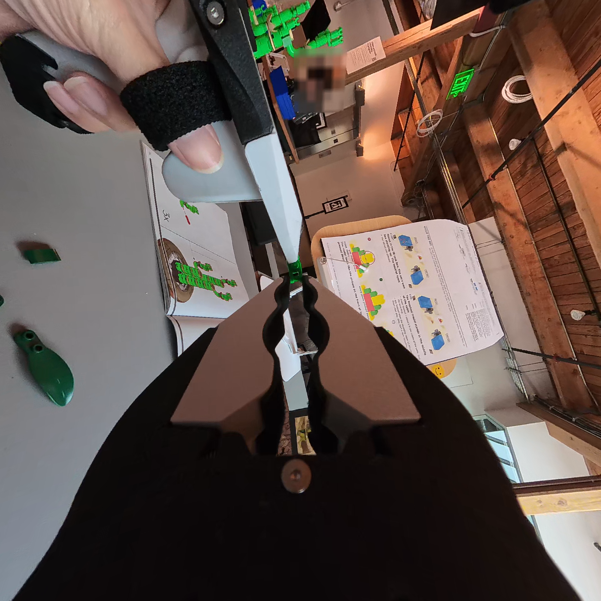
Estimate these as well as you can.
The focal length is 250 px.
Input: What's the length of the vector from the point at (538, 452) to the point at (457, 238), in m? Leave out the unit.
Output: 4.522
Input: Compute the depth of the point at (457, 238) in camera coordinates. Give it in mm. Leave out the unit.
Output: 563
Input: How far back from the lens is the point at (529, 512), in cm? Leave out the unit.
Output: 227.5
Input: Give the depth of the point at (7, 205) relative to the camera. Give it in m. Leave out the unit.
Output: 0.146
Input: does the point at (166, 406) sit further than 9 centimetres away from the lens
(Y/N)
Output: N
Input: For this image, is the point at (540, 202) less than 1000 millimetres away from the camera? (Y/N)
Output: N
